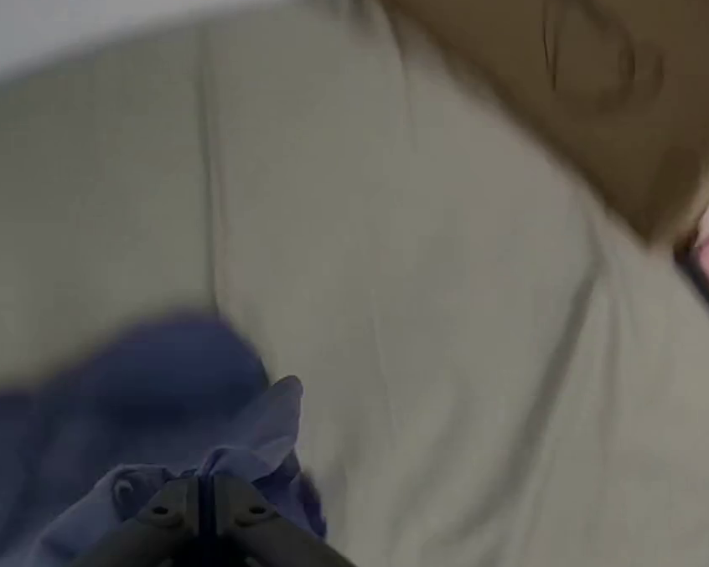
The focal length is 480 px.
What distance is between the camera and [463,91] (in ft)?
1.631

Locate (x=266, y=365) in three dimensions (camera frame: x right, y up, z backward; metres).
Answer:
(-0.053, -0.051, -0.287)

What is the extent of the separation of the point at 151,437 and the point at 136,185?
0.744 ft

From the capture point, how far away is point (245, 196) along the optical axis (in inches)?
14.60

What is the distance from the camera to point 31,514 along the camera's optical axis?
0.207m

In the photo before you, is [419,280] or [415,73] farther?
[415,73]

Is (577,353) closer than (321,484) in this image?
No

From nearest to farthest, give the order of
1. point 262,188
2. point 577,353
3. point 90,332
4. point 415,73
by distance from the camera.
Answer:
point 90,332
point 577,353
point 262,188
point 415,73

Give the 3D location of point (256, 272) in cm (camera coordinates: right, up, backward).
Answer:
(-6.8, 0.8, -32.8)

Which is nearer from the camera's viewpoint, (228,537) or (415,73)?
(228,537)

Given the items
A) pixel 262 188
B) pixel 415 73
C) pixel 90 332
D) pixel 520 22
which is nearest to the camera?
pixel 90 332

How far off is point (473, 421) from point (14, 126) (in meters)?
0.537

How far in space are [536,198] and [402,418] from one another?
0.778 feet

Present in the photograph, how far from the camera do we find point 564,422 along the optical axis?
11.26 inches

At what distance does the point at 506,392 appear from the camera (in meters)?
0.295

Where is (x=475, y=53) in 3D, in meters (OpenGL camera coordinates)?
(0.158, 0.266, -0.526)

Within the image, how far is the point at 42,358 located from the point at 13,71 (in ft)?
1.676

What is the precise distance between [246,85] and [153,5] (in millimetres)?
263

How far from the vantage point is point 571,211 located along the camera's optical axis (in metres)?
0.401

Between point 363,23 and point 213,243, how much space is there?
41.4 centimetres

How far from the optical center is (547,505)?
0.255 metres

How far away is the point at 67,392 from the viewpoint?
0.832ft

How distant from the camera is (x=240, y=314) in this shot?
306 millimetres
